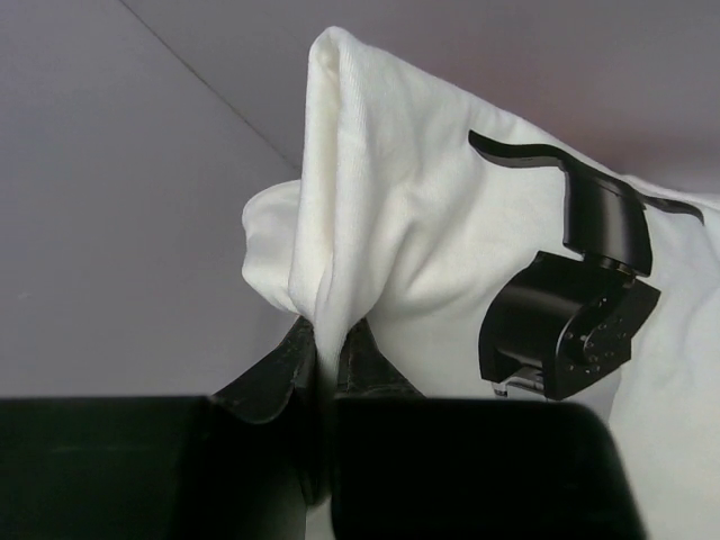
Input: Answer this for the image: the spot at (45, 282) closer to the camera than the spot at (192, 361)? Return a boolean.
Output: true
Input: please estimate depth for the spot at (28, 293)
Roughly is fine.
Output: 23 centimeters
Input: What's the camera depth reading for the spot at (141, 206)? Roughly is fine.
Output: 28 centimeters
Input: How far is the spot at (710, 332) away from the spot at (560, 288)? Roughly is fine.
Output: 14 centimeters
